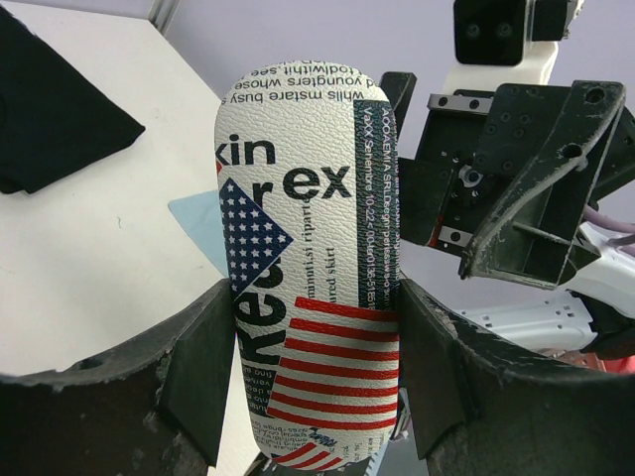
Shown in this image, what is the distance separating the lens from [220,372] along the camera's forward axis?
0.117 metres

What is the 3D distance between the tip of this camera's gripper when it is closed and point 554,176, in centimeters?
10.9

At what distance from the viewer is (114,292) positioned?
16.26 inches

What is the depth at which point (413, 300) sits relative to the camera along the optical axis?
120 mm

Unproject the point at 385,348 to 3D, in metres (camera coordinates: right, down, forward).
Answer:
(0.022, 0.039, 0.135)

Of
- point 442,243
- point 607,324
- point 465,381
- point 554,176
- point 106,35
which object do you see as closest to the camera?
point 465,381

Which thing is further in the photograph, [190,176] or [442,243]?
[190,176]

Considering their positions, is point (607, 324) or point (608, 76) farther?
point (608, 76)

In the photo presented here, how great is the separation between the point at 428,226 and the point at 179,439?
0.596 ft

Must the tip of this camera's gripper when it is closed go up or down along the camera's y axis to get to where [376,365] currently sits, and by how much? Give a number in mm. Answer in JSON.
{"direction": "down", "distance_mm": 26}

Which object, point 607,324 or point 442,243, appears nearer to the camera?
point 442,243

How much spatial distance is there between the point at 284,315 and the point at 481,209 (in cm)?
15.0

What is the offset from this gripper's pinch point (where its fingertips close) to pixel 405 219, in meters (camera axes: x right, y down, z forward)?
(0.053, -0.030, 0.090)

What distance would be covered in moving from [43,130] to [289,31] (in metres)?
0.463

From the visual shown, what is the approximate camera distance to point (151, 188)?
0.527 m

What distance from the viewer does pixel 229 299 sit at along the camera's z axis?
13.0 cm

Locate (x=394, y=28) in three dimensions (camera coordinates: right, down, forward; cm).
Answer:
(12.0, -35.4, 65.0)

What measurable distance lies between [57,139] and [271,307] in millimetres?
463

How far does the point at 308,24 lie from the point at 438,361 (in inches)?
29.26

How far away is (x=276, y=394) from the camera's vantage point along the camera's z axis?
137 mm

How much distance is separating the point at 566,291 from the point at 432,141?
0.373 metres

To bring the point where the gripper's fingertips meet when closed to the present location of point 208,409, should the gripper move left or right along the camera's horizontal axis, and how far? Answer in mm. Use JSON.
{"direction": "left", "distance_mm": 29}

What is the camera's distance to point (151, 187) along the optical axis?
0.529 m

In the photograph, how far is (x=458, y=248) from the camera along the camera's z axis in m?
0.228

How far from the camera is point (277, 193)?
121 millimetres

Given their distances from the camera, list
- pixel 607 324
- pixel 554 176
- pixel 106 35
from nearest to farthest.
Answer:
pixel 554 176 → pixel 607 324 → pixel 106 35

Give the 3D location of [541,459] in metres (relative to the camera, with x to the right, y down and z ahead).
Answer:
(0.033, 0.034, 0.058)
